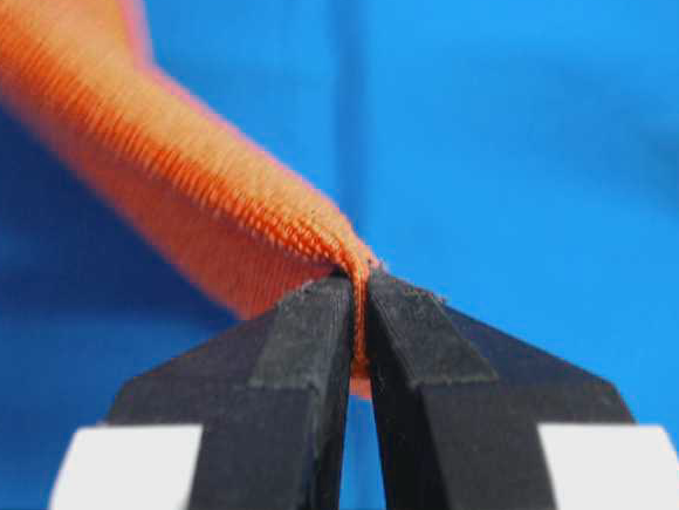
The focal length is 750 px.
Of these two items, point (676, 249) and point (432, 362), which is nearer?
point (432, 362)

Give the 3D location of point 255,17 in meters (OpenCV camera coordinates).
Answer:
(-0.036, -0.104, 0.325)

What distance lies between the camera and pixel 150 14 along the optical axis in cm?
31.7

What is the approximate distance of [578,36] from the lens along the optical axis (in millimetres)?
350

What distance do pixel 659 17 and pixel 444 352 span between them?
326mm

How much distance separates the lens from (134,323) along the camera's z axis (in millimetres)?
290

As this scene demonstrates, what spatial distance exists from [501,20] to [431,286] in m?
0.130

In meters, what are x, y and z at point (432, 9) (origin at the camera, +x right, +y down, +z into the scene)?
(0.042, -0.111, 0.340)

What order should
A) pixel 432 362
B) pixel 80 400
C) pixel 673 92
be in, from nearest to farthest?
1. pixel 432 362
2. pixel 80 400
3. pixel 673 92

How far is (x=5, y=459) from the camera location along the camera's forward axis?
0.273 metres

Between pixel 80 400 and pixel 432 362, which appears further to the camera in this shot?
pixel 80 400

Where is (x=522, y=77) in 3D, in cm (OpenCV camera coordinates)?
(8.3, -8.0, 34.0)

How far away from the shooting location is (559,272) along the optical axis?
1.059ft

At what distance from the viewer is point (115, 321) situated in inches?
11.36

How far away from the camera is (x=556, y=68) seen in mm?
344

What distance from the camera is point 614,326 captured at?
320 millimetres

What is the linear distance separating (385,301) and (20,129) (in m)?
0.231

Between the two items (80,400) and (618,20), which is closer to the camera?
(80,400)

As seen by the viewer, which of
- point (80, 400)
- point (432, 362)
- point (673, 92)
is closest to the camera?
point (432, 362)

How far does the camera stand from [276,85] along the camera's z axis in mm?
320

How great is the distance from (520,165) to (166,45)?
0.531 ft

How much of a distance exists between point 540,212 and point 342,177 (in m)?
0.088

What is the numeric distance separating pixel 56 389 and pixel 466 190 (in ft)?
0.610
